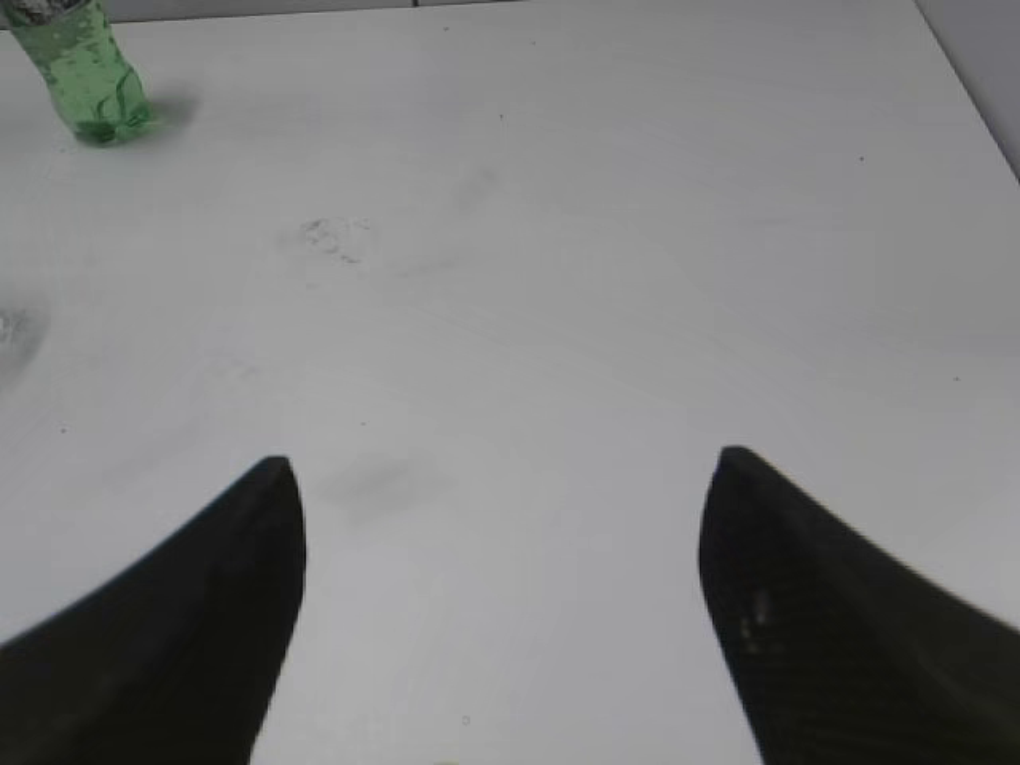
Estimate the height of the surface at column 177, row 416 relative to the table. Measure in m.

0.000 m.

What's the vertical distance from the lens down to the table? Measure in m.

0.333 m.

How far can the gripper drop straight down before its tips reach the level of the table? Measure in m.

0.222 m.

